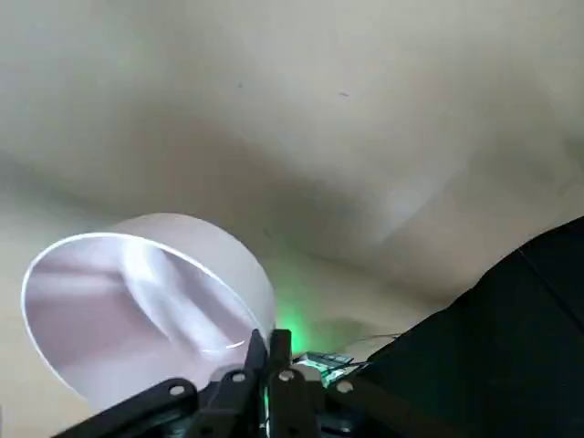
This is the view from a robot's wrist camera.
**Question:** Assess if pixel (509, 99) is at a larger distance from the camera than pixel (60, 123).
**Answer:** yes

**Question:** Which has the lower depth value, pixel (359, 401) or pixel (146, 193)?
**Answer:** Pixel (359, 401) sits closer.

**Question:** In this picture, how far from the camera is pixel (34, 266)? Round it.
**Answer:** That's 15 cm.

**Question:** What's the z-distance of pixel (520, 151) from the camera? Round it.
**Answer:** About 47 cm from the camera.

